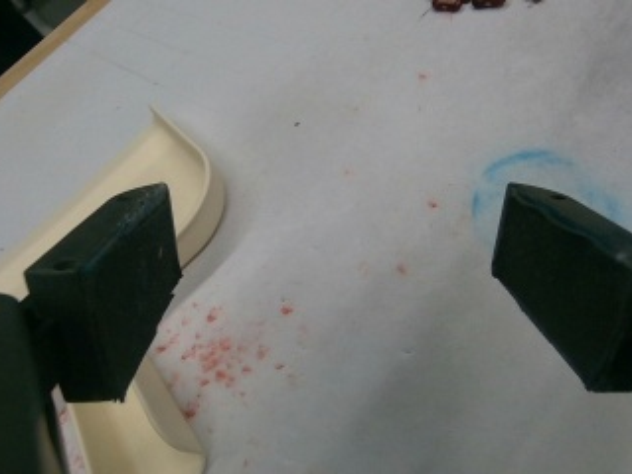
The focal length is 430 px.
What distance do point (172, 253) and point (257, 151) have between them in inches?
4.66

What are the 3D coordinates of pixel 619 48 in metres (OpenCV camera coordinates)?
(0.123, -0.077, 0.173)

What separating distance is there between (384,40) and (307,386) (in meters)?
0.176

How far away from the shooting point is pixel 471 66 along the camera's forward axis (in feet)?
0.639

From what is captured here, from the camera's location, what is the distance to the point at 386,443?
0.131m

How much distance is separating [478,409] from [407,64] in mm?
159

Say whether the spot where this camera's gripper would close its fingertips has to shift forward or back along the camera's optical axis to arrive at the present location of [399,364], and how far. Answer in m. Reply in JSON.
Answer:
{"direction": "forward", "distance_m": 0.033}

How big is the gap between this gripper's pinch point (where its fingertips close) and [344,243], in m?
0.064

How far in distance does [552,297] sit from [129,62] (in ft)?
1.032

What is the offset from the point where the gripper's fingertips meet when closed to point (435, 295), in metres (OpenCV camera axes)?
(0.037, 0.025, 0.041)

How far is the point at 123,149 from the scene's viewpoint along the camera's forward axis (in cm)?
25.3

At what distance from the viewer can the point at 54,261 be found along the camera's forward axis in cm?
7.3

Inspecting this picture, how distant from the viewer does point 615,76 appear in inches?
6.59

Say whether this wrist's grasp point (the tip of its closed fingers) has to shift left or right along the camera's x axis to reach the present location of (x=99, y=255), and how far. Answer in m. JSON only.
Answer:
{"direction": "left", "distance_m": 0.042}

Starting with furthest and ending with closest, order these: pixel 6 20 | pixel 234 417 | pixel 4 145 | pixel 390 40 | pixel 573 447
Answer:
pixel 6 20 → pixel 4 145 → pixel 390 40 → pixel 234 417 → pixel 573 447

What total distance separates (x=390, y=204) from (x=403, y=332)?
0.174ft

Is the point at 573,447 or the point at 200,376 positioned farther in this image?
the point at 200,376

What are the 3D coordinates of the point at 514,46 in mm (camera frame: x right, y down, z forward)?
(89, -86, 192)

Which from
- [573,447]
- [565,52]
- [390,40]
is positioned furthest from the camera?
[390,40]

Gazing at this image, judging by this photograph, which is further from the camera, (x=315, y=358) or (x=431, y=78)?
(x=431, y=78)

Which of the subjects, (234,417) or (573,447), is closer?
(573,447)

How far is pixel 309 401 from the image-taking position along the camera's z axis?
0.475 ft

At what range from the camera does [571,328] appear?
0.269 ft

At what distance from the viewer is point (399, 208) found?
0.559 ft

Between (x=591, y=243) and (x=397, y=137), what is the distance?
122 mm

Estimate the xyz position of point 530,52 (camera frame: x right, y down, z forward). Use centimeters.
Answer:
(9.4, -8.1, 18.8)

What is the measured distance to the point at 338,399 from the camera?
0.466 feet
